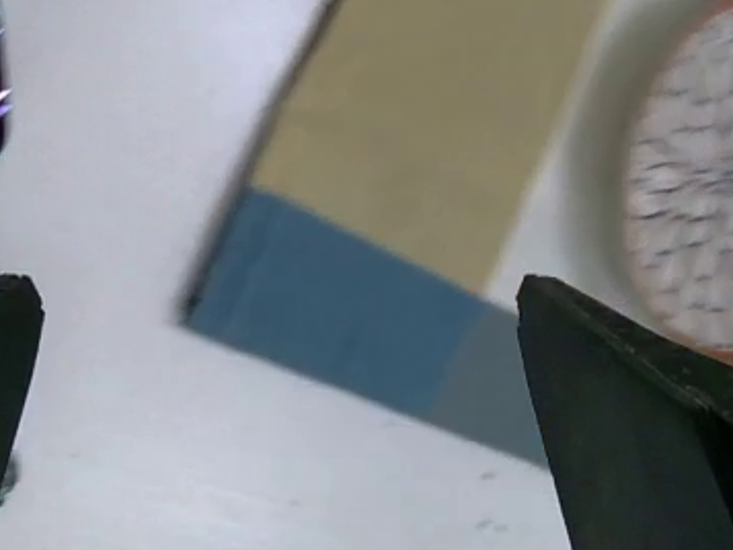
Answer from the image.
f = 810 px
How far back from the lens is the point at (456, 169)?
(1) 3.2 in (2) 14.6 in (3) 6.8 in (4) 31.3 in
2
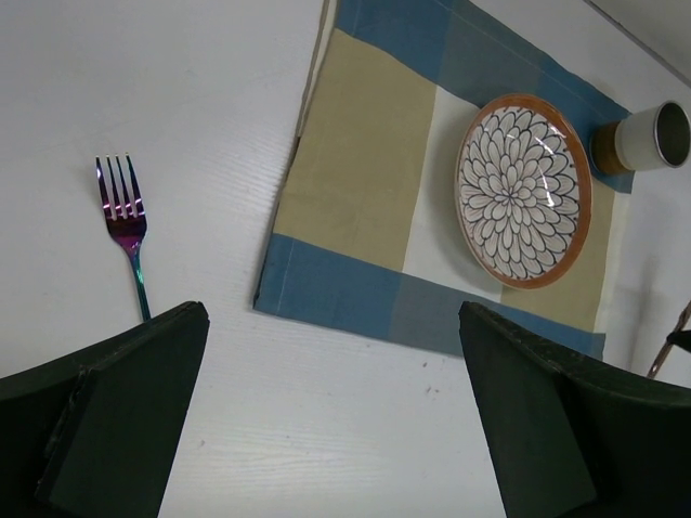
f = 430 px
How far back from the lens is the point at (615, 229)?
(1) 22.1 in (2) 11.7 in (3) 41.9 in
1
